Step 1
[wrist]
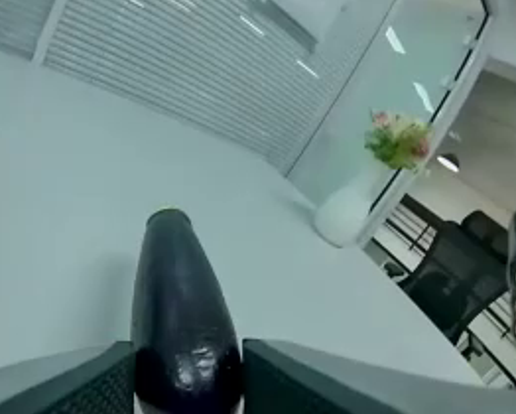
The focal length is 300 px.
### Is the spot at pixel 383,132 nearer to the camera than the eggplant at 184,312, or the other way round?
The eggplant at 184,312.

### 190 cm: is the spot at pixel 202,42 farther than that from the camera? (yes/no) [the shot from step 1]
No.

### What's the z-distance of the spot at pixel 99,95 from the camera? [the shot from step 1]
About 69.2 cm.

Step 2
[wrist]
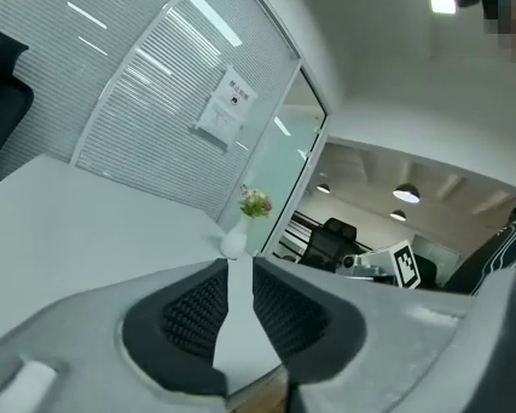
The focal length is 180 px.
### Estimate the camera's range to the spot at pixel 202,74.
About 92.2 cm.

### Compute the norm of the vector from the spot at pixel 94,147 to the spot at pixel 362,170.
About 687.0 cm.

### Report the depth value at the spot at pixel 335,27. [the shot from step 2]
About 155.6 cm.

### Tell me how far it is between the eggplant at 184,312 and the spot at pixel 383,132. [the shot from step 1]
About 58.9 cm.

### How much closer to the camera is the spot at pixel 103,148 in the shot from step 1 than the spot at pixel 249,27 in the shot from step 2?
52.2 cm.

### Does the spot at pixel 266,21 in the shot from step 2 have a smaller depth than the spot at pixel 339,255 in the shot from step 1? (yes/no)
No.

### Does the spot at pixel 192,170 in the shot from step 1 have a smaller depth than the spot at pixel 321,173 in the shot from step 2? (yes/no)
Yes.

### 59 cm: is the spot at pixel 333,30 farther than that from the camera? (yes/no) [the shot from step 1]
Yes.

